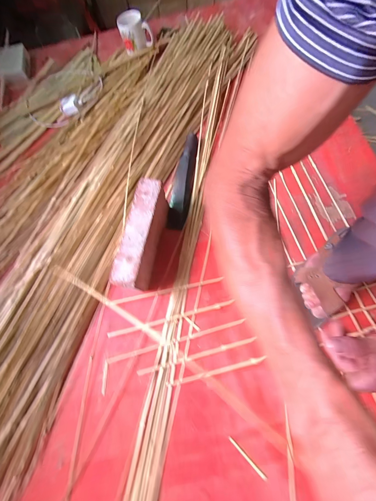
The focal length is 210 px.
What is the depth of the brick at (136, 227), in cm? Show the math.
Endpoints: (156, 179), (127, 287)
Physical size ≈ 23.9 cm
Size in the image = √((156 - 127)² + (287 - 179)²) = 112 px
Distance = focal length · physical size / size in the image = 210 · 23.9 / 112 = 44.8 cm
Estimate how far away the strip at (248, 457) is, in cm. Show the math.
Endpoints: (228, 436), (266, 480)
Physical size ≈ 10.3 cm
Size in the image = √((266 - 228)² + (480 - 436)²) = 58 px
Distance = focal length · physical size / size in the image = 210 · 10.3 / 58 = 37.3 cm
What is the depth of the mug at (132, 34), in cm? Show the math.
Endpoints: (126, 10), (142, 49)
Physical size ≈ 13.7 cm
Size in the image = √((142 - 126)² + (49 - 10)²) = 42 px
Distance = focal length · physical size / size in the image = 210 · 13.7 / 42 = 68.5 cm
